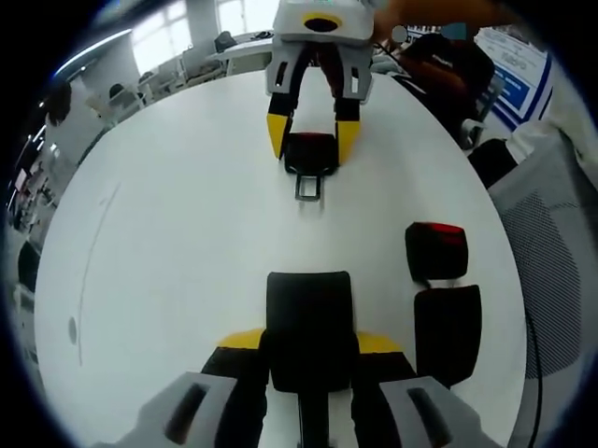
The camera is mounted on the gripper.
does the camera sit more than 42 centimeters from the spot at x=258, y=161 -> nope
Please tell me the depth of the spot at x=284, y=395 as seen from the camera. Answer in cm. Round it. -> 10
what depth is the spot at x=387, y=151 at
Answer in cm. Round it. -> 21
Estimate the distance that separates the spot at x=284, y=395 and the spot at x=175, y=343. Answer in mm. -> 90
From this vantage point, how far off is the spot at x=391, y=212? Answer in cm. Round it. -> 17
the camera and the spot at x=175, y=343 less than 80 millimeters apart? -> nope
